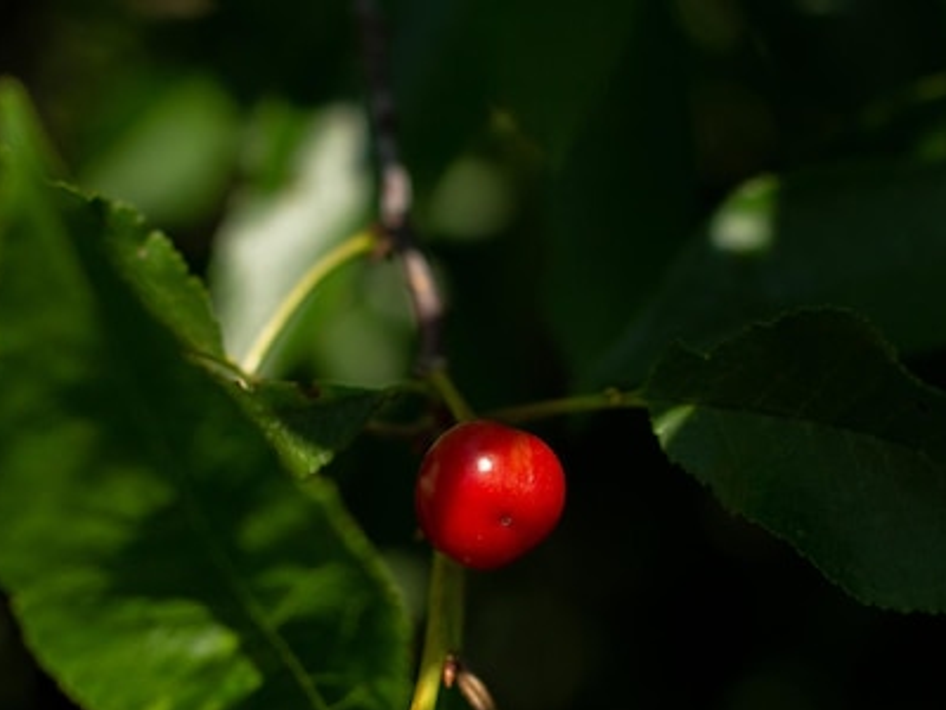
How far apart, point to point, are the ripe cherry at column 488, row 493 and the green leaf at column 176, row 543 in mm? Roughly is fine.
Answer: 39
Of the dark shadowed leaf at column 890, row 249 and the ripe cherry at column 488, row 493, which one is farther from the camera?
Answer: dark shadowed leaf
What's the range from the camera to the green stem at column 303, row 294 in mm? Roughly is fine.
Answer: 253
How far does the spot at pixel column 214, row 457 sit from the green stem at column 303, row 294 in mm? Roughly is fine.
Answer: 81
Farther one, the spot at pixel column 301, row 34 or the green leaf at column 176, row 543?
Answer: spot at pixel column 301, row 34
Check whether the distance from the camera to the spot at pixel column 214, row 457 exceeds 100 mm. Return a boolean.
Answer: true
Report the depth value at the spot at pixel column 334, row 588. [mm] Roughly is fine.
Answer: 182
